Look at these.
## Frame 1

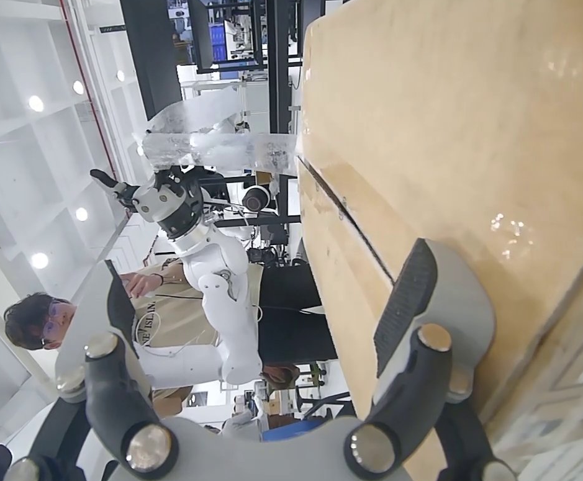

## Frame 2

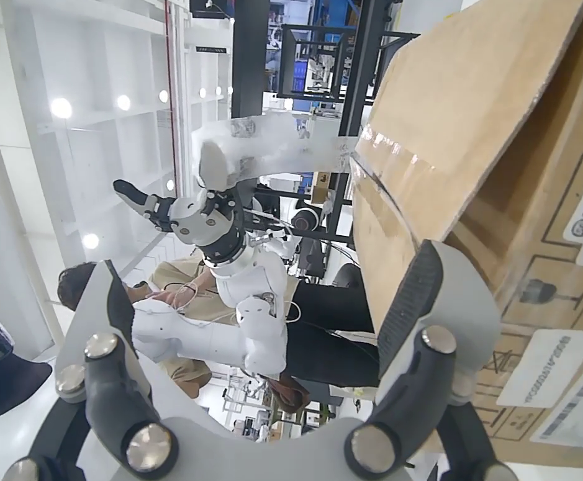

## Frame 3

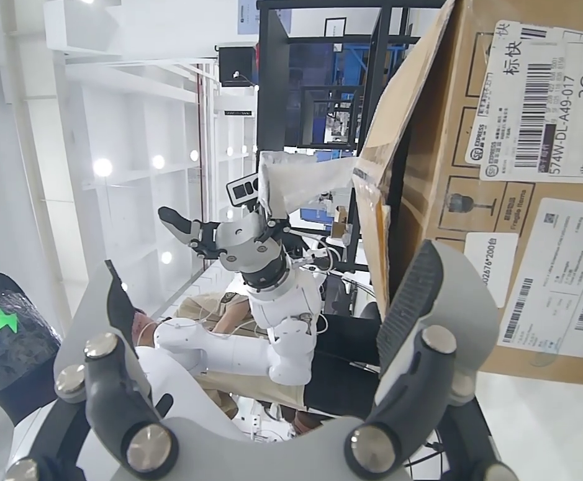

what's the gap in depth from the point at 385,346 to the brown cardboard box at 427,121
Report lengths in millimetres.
about 114mm
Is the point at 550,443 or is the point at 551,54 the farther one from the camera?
the point at 550,443
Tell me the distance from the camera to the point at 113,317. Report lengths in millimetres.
about 90mm
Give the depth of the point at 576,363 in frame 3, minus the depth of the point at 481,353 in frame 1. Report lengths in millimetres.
124mm
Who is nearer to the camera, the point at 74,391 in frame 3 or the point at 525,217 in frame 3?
the point at 74,391 in frame 3
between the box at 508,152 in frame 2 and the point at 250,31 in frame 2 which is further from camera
the point at 250,31 in frame 2
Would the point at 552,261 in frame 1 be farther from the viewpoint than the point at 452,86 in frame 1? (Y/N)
N
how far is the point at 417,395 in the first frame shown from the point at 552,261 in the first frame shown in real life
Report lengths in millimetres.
about 43mm
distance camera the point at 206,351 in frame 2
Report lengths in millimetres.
about 670mm
